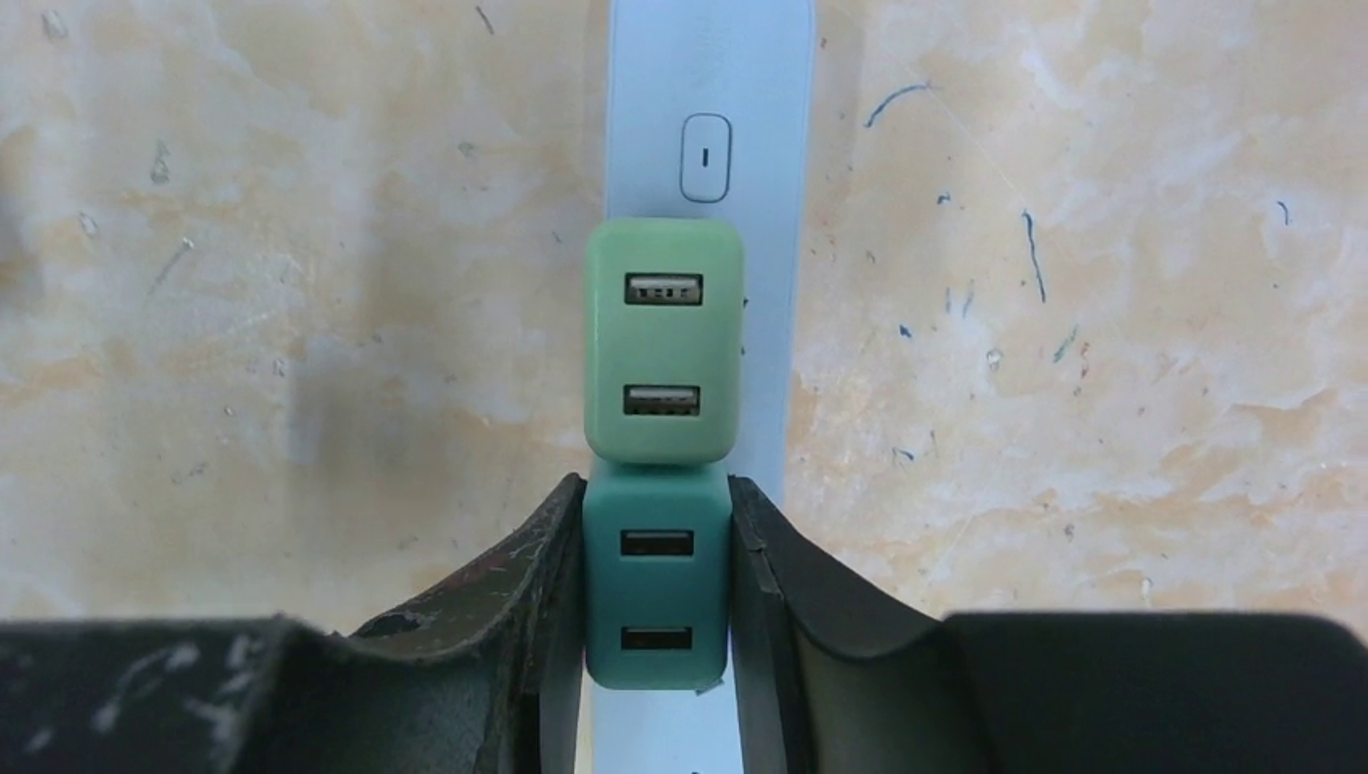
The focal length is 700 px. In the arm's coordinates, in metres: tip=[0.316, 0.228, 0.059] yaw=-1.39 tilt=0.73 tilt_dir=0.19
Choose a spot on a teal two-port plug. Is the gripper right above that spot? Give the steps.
Teal two-port plug: pixel (655, 589)
Going straight down, the gripper lands at: (665, 487)
Offset right in the picture: about -0.001 m
Offset up in the picture: about -0.010 m
Picture right, in the arm's axes = (cos(yaw), sin(yaw)) = (cos(-1.39), sin(-1.39)) = (0.180, -0.984)
Picture up, in the arm's axes = (-sin(yaw), cos(yaw)) = (0.984, 0.180)
Move = offset right * picture right + offset up * picture up = -0.001 * (0.180, -0.984) + (-0.010) * (0.984, 0.180) = (-0.010, -0.001) m
New position = tip + move = (0.316, 0.228) + (-0.010, -0.001) = (0.306, 0.227) m
Length of the move = sqrt((-0.010)^2 + (-0.001)^2) = 0.010 m
Lined up (within 0.02 m)? 0.010 < 0.02, so yes
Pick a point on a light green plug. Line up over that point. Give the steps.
Light green plug: pixel (663, 342)
Going straight down, the gripper lands at: (665, 487)
Offset right in the picture: about 0.000 m
Offset up in the picture: about 0.034 m
Picture right, in the arm's axes = (cos(yaw), sin(yaw)) = (cos(-1.39), sin(-1.39)) = (0.180, -0.984)
Picture up, in the arm's axes = (-sin(yaw), cos(yaw)) = (0.984, 0.180)
Move = offset right * picture right + offset up * picture up = 0.000 * (0.180, -0.984) + 0.034 * (0.984, 0.180) = (0.033, 0.006) m
New position = tip + move = (0.316, 0.228) + (0.033, 0.006) = (0.349, 0.234) m
Length of the move = sqrt(0.033^2 + 0.006^2) = 0.034 m
Lined up to begin with (within 0.02 m)? 0.034 >= 0.02, so no
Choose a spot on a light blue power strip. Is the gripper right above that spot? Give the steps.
Light blue power strip: pixel (705, 97)
Going straight down, the gripper lands at: (665, 487)
Offset right in the picture: about 0.008 m
Offset up in the picture: about 0.083 m
Picture right, in the arm's axes = (cos(yaw), sin(yaw)) = (cos(-1.39), sin(-1.39)) = (0.180, -0.984)
Picture up, in the arm's axes = (-sin(yaw), cos(yaw)) = (0.984, 0.180)
Move = offset right * picture right + offset up * picture up = 0.008 * (0.180, -0.984) + 0.083 * (0.984, 0.180) = (0.083, 0.007) m
New position = tip + move = (0.316, 0.228) + (0.083, 0.007) = (0.399, 0.235) m
Length of the move = sqrt(0.083^2 + 0.007^2) = 0.083 m
Lined up (within 0.02 m)? 0.083 >= 0.02, so no
